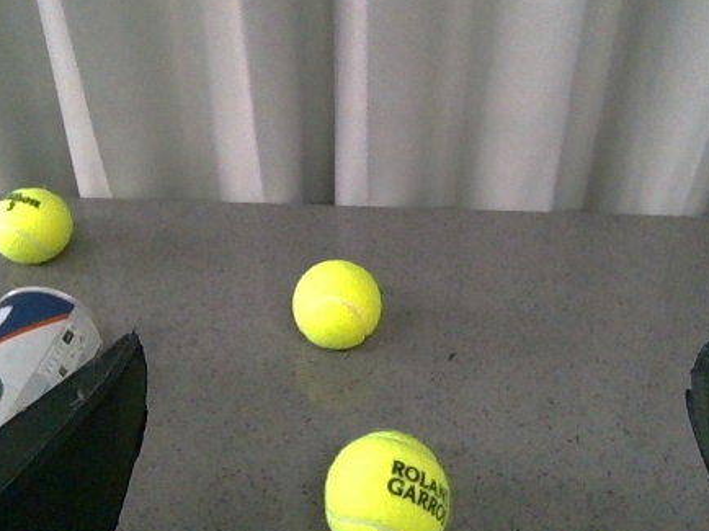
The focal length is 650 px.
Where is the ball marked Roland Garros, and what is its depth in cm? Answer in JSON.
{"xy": [389, 499], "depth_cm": 33.2}
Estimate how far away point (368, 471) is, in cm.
34.1
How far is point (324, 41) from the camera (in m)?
0.652
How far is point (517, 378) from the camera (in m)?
0.485
